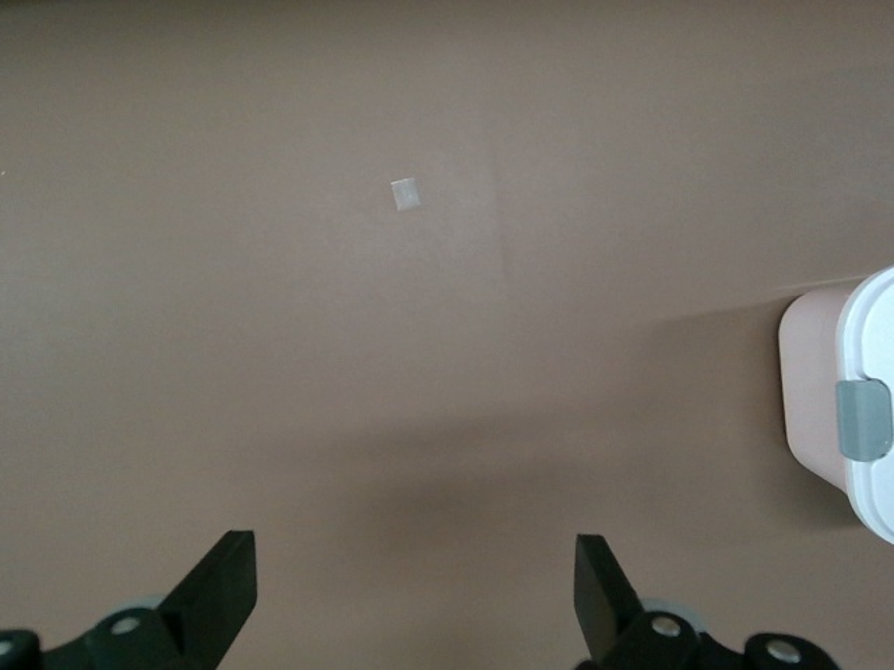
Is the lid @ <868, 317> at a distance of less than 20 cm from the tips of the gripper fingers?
No
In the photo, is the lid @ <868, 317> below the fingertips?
No
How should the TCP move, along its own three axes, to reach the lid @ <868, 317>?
Right 33.4 cm, up 5.8 cm, forward 26.0 cm
